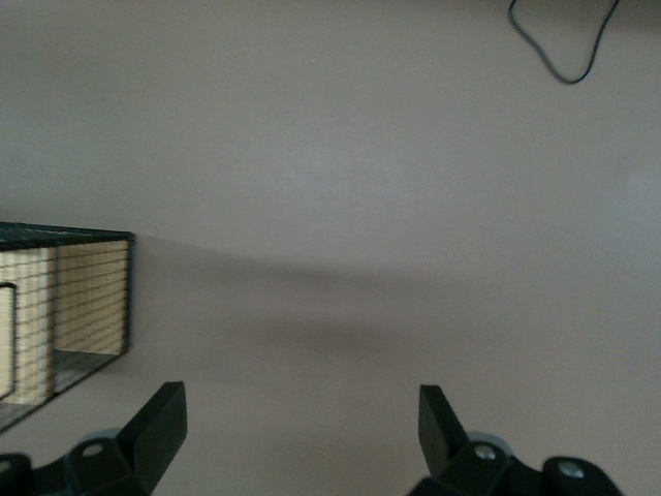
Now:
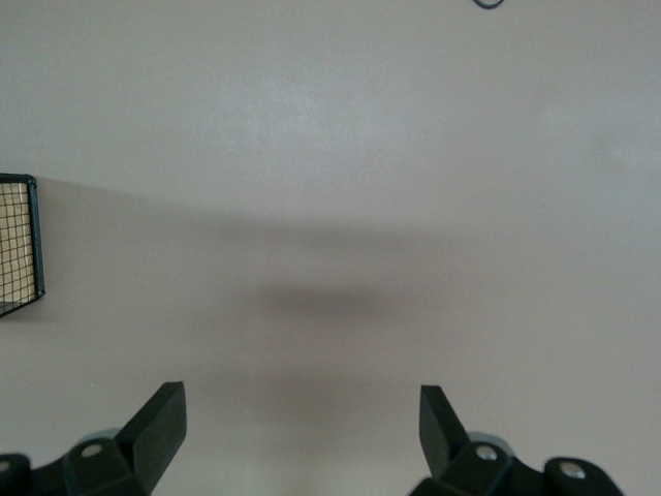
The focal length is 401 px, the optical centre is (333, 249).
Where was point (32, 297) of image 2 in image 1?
[122, 349]
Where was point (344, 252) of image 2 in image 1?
[427, 313]
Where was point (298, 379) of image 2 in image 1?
[376, 443]
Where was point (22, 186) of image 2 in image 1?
[124, 243]
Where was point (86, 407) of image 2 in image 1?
hidden
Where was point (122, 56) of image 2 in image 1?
[225, 125]
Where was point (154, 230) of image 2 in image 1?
[242, 288]
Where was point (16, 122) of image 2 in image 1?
[124, 184]
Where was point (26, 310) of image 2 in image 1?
[117, 362]
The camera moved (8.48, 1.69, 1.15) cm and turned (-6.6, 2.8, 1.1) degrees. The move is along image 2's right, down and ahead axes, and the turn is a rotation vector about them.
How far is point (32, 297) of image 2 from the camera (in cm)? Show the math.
Same point in image 1: (122, 349)
Lens distortion: small
With the camera's turn undone = (122, 349) rotated by (6.6, -2.8, -1.1) degrees = (103, 307)
Parallax in x = 103 - 32 = 71 px
Pixels from centre = 103 - 333 = -230 px
Depth = (focal length · move right - pixels from centre · move ahead) / parallax = (401 · 8.48 - (-230) · 1.15) / 71 = (3400.48 - (-264.5)) / 71 = 3664.98 / 71 = 51.6 cm
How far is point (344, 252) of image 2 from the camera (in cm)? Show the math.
Same point in image 1: (427, 313)
Lens distortion: small
With the camera's turn undone = (427, 313) rotated by (6.6, -2.8, -1.1) degrees = (406, 264)
Parallax in x = 406 - 344 = 62 px
Pixels from centre = 406 - 333 = 73 px
Depth = (focal length · move right - pixels from centre · move ahead) / parallax = (401 · 8.48 - 73 · 1.15) / 62 = (3400.48 - 83.95) / 62 = 3316.53 / 62 = 53.5 cm
